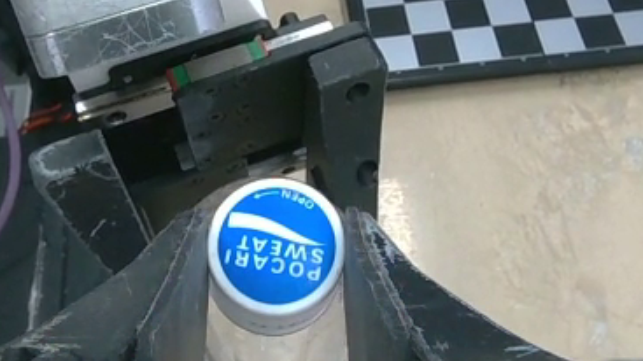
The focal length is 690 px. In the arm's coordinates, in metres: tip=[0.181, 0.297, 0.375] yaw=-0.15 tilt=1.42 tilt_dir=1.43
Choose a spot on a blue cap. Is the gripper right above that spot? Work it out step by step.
Blue cap: pixel (272, 254)
Going straight down, the gripper lands at: (278, 226)
Error right in the image ≈ -0.001 m
Error up in the image ≈ -0.009 m
Image right, in the arm's axes = (cos(yaw), sin(yaw)) = (cos(-0.15), sin(-0.15)) = (0.989, -0.149)
Image up, in the arm's axes = (-sin(yaw), cos(yaw)) = (0.149, 0.989)
Move = error right × image right + error up × image up = -0.001 × (0.989, -0.149) + (-0.009) × (0.149, 0.989) = (-0.002, -0.009) m
Goal = tip + move = (0.181, 0.297) + (-0.002, -0.009) = (0.179, 0.288) m
Length of the move = √((-0.002)² + (-0.009)²) = 0.009 m
Lined up (within 0.02 m)? 0.009 < 0.02, so yes
